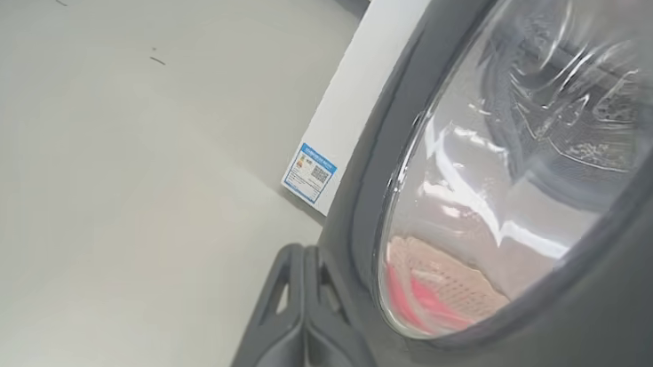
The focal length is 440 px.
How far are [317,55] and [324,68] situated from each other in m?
0.040

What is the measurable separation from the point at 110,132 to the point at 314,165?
32.6 centimetres

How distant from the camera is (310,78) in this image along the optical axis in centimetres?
96.4

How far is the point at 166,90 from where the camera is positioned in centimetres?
76.7

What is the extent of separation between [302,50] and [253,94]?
217 mm

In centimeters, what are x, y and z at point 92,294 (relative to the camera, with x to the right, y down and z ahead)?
(-28.4, 13.5, 50.2)

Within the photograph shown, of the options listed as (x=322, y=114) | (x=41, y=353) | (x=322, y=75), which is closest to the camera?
(x=41, y=353)

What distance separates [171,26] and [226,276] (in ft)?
1.797

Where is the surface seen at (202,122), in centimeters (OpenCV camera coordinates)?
(-21.7, -10.7, 75.6)

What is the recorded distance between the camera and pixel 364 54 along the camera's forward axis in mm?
533

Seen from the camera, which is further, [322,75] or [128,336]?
[322,75]

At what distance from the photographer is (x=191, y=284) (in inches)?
22.42

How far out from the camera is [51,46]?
2.374 feet

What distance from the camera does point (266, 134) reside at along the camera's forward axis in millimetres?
810

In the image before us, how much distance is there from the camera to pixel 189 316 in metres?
0.546

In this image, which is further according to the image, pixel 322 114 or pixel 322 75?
pixel 322 75

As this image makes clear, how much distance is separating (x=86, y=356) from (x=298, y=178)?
397mm

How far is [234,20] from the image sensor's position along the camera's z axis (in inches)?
37.83

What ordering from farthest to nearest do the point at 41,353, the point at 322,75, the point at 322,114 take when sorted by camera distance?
the point at 322,75 → the point at 322,114 → the point at 41,353

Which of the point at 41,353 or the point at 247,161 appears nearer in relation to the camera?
the point at 41,353

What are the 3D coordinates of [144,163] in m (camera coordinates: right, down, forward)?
(-0.280, -0.030, 0.654)

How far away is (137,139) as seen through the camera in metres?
0.678

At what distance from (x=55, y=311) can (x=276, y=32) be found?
0.751 meters
